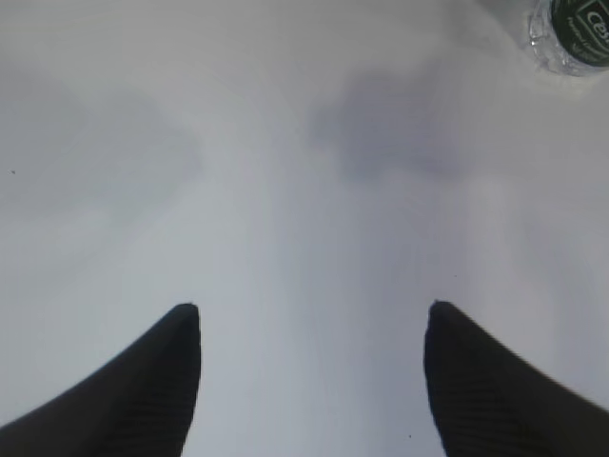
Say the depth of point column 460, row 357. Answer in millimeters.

Around 96mm.

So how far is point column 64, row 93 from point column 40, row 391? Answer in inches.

Close to 6.7in.

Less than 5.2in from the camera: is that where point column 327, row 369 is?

no

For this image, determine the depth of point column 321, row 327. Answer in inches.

Roughly 11.0in.

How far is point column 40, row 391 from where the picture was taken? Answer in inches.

Roughly 10.6in.

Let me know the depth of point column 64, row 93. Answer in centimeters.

Roughly 26.9cm.

